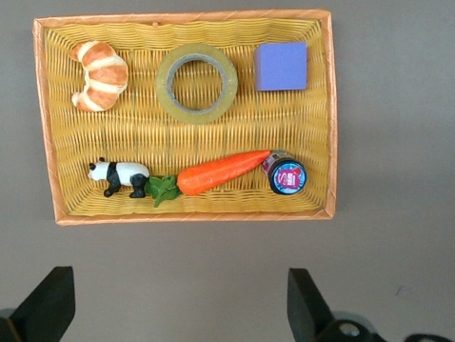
In a largest-first ranking, would it be wrong to place the tape near column 191, row 51 ahead of the basket near column 294, row 122?
yes
Suppose a drawer is sized exactly for the tape near column 191, row 51. Could the basket near column 294, row 122 go in it?
no
